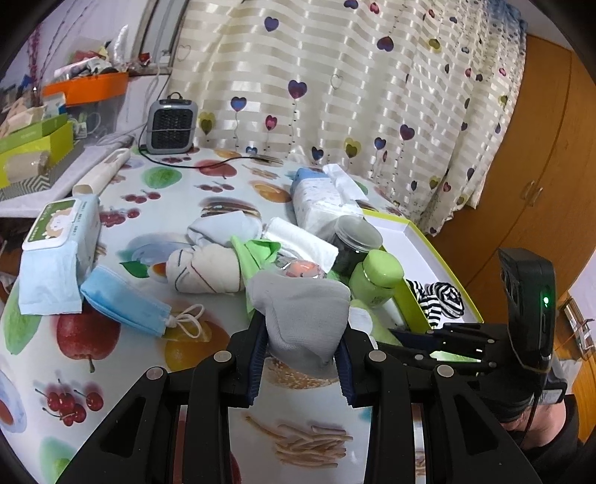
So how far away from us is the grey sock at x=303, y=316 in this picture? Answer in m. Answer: 0.090 meters
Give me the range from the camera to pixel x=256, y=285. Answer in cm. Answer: 11.0 centimeters
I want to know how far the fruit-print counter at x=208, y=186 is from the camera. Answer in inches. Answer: 15.1 inches
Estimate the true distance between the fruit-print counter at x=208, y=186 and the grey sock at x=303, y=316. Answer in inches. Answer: 14.5 inches
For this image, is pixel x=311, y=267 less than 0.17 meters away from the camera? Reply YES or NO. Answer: NO
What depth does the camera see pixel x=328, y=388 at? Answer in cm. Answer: 18.6 centimeters
